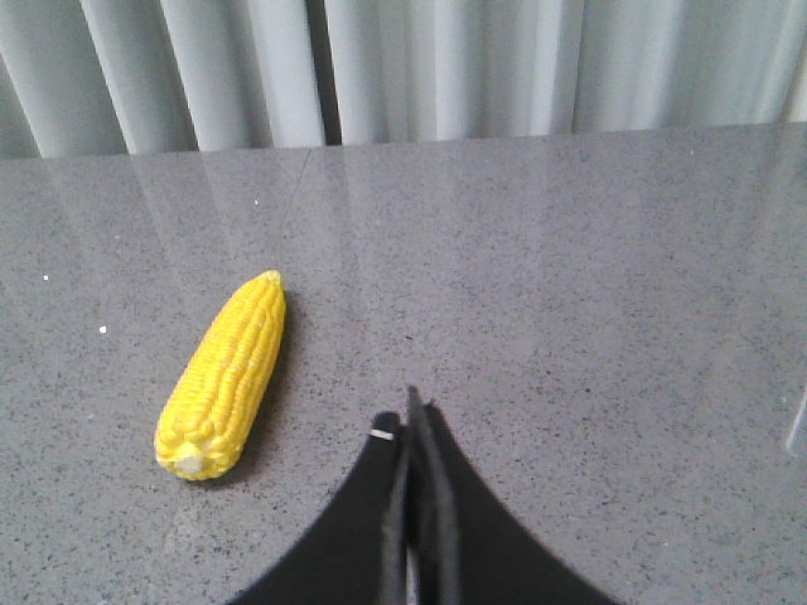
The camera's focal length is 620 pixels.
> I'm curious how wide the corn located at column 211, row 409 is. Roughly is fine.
5 centimetres
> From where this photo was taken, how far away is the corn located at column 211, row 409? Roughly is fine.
33 centimetres
